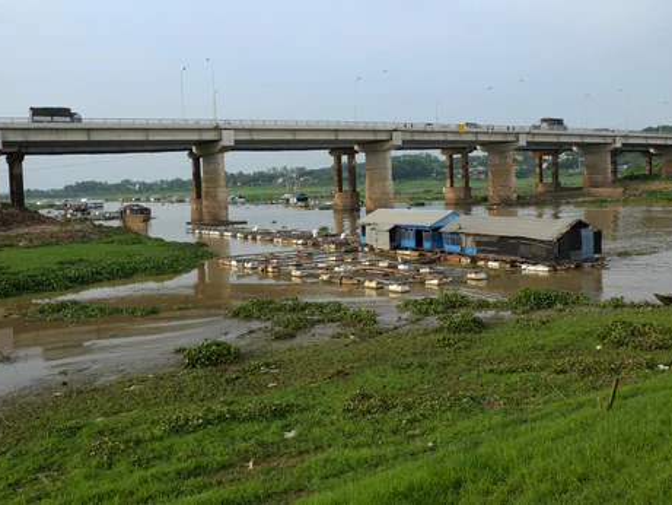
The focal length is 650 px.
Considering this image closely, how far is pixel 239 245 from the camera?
190 feet

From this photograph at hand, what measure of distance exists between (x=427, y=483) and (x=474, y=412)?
14.6ft

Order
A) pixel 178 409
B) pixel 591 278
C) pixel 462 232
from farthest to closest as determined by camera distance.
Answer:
pixel 462 232 > pixel 591 278 > pixel 178 409

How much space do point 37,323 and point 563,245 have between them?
2666 cm

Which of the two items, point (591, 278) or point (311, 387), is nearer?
point (311, 387)

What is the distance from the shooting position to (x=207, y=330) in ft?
78.5

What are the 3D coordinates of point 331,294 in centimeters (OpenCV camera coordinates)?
(-22, 198, 3115)

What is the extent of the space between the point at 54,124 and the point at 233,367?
173 ft

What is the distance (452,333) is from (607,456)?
12.2 m

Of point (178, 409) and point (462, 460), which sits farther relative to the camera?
point (178, 409)

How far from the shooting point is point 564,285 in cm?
3118

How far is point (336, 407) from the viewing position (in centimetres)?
1259

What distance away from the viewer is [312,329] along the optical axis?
23.0 meters

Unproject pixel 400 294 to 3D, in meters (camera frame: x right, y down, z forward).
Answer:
(2.95, 1.92, 30.25)

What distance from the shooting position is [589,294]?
28.8 m

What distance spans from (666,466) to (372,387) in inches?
309

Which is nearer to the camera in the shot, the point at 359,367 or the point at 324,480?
the point at 324,480

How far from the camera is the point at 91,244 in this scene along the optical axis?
50425mm

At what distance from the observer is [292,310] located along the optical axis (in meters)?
26.4

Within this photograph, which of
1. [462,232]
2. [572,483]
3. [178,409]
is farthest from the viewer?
[462,232]

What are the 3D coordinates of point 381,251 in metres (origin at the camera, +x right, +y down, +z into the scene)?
(3.21, -0.05, 46.73)

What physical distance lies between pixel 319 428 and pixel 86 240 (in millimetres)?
47049

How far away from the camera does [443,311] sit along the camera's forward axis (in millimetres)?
24703
